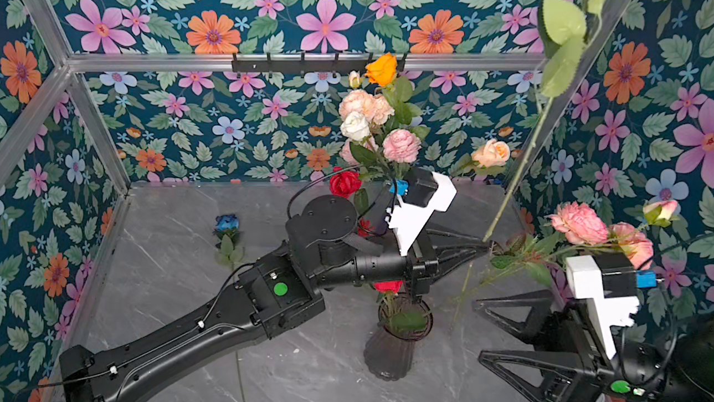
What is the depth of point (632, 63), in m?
0.823
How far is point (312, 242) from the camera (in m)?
0.393
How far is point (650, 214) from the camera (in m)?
0.502
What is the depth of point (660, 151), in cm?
75.9
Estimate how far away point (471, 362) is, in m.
0.885
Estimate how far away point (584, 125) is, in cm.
95.9
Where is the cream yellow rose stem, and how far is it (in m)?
(489, 159), 0.686 m
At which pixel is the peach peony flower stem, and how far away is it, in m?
(378, 108), 0.849 m
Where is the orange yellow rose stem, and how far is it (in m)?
(382, 69), 0.823 m
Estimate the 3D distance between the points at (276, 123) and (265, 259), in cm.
68.8
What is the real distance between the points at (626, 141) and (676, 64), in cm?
16.1
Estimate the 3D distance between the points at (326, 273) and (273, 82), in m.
0.704
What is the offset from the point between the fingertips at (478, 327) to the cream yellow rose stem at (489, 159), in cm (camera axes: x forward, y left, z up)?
25.9, -13.5, 21.6
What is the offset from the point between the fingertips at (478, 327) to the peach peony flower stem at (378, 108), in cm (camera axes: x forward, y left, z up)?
42.2, 2.2, 34.9
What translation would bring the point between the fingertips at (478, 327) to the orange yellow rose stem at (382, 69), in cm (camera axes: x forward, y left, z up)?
39.7, 1.8, 42.0
